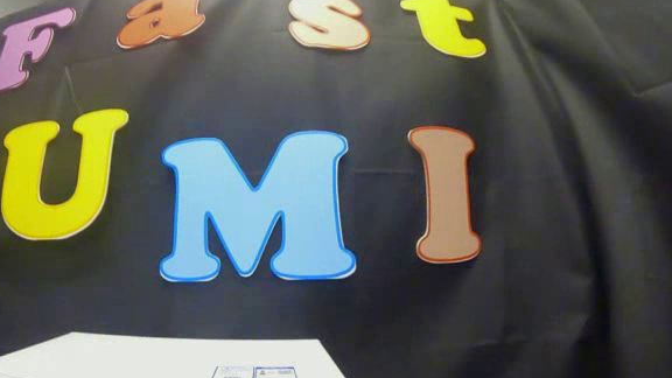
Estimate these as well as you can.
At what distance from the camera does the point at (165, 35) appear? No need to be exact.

78 cm

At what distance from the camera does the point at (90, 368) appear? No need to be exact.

28 cm

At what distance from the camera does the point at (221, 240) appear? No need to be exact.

63 cm

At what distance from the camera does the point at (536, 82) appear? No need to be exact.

81 cm

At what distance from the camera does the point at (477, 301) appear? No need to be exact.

65 cm

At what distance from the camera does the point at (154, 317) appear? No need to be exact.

58 cm

